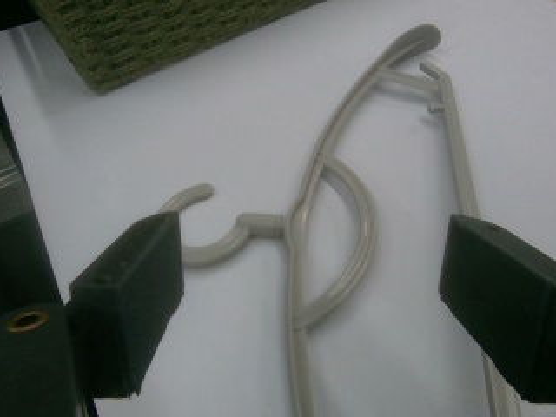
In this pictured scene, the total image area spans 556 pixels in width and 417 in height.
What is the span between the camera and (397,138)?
27.1 centimetres

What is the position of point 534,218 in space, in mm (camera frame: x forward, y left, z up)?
(219, -150, -6)

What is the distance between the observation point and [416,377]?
172 mm

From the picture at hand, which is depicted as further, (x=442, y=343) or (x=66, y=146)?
(x=66, y=146)

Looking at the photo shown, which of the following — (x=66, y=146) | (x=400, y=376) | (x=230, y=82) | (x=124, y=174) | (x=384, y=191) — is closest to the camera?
(x=400, y=376)

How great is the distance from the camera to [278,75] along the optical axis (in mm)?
331

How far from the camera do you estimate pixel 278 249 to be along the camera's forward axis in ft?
0.72

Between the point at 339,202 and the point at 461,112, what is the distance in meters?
0.13

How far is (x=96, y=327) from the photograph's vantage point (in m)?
0.07

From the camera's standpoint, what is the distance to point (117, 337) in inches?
2.67

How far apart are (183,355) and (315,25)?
0.33m

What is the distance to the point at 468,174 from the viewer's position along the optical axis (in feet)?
0.78

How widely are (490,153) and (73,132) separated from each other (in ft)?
1.03

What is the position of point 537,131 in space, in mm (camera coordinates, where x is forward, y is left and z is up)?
(263, -182, 54)

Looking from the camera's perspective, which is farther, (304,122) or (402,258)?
(304,122)

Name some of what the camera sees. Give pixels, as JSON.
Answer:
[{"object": "beige plastic hanger", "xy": [318, 226]}]

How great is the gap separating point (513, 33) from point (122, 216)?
0.37 metres

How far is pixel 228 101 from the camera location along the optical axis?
314 millimetres
